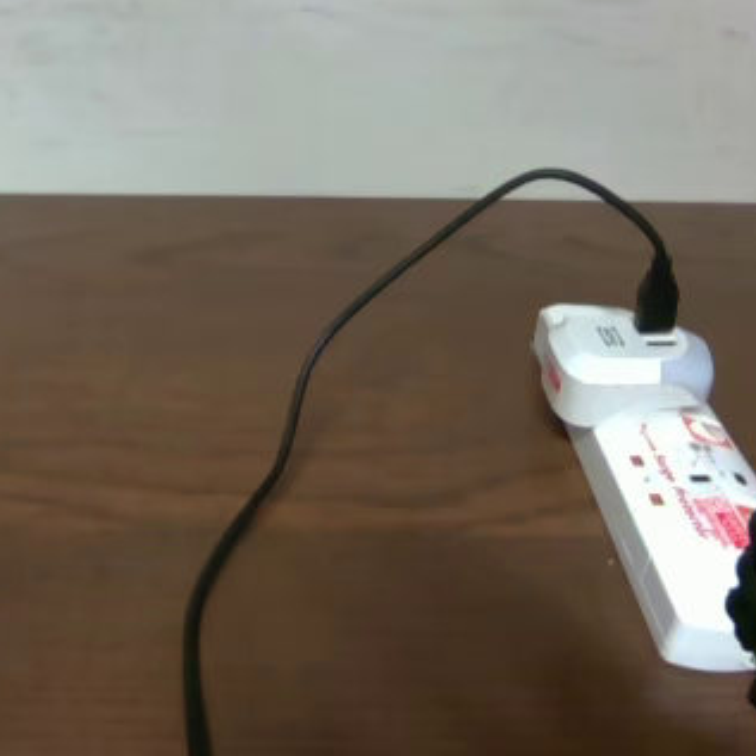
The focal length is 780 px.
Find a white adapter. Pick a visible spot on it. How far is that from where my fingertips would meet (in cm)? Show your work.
Where the fingertips would meet: pixel (325, 607), depth: about 9.5 cm
White adapter: pixel (680, 494), depth: about 30.7 cm
Ahead = object depth - fingertip depth = 30.7 - 9.5 = 21.2 cm
Right of the fingertips: about 14.1 cm
Down from the fingertips: about 3.4 cm
Total distance = sqrt(ahead^2 + right^2 + down^2) = sqrt(21.2^2 + 14.1^2 + 3.4^2) = 25.7 cm
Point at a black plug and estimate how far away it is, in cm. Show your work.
Location: (659, 287)
Edge pixels: (653, 331), (663, 256)
Size in pixels = sqrt((663 - 653)^2 + (331 - 256)^2) = 76 px
Actual size: about 3.4 cm
Distance from the camera = focal length * actual size / size in pixels = 780 * 3.4 / 76 = 34.9 cm
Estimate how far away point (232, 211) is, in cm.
60.0
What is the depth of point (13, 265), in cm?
52.1
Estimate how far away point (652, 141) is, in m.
0.60
